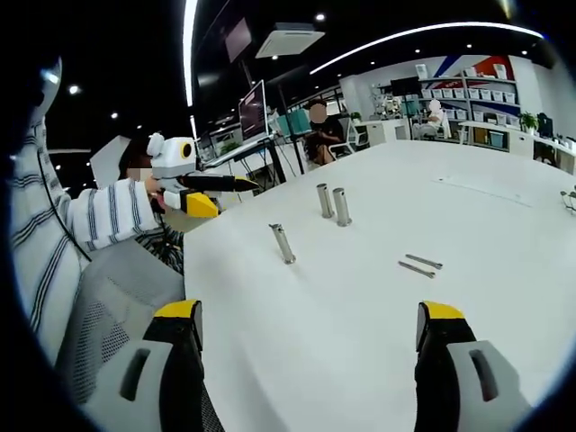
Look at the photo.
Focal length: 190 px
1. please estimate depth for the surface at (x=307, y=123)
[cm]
176.1
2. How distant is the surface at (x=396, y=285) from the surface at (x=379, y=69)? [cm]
632.8
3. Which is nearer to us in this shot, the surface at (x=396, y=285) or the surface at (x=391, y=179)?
surface at (x=396, y=285)
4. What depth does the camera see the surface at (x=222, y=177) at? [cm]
31.5
